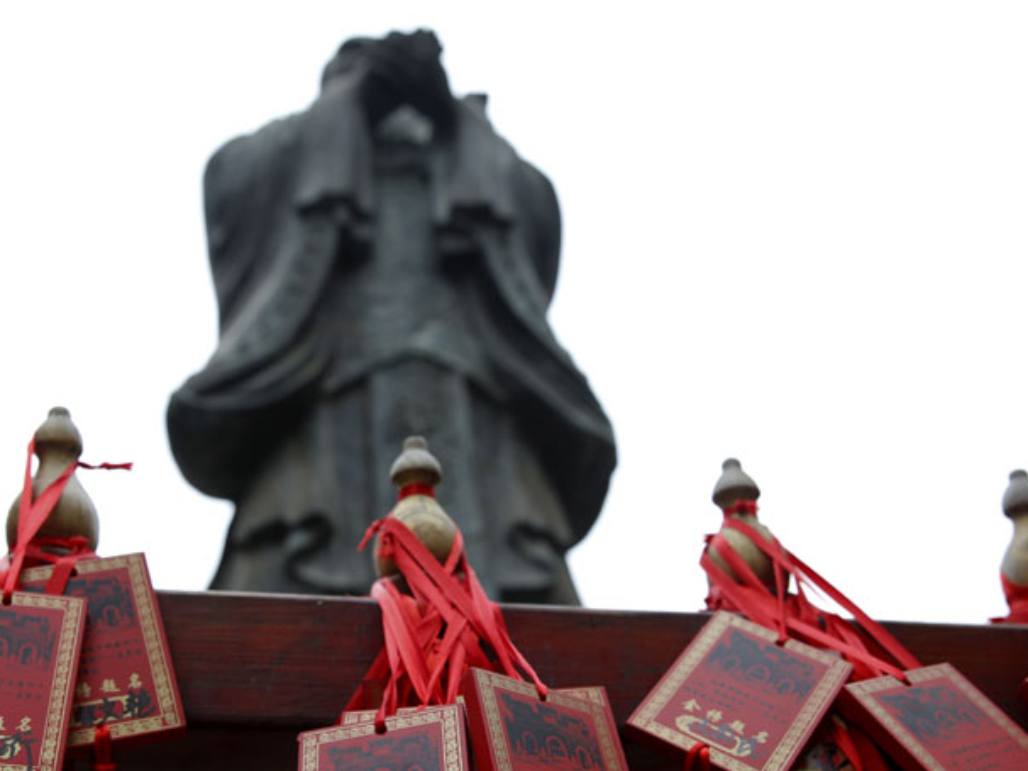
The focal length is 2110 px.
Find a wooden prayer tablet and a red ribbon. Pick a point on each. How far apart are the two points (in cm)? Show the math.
Wooden prayer tablet: at (969, 756), depth ≈ 96.3 cm
Red ribbon: at (41, 509), depth ≈ 102.7 cm
Difference in the image plane ≈ 44.8 cm
Depth difference = 102.7 - 96.3 = 6.4 cm
Straight-line distance = sqrt(difference in the image plane^2 + depth difference^2) = sqrt(44.8^2 + 6.4^2) = 45.3 cm
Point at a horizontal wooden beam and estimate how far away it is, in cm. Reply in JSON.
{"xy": [312, 671], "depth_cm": 99.4}
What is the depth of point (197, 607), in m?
0.996
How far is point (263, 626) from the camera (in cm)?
99.9
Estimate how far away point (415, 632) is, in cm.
98.8
